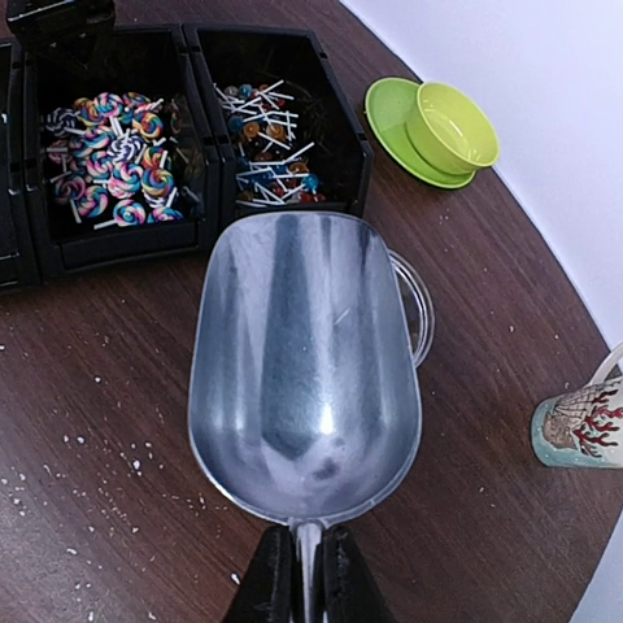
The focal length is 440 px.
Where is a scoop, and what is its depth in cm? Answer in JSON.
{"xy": [304, 403], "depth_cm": 11.8}
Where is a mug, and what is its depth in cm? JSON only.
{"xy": [615, 422], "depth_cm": 30.6}
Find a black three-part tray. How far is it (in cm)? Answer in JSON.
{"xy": [18, 240], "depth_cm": 22.3}
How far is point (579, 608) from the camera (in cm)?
36.8
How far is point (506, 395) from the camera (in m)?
0.404
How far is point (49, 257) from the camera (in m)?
0.239
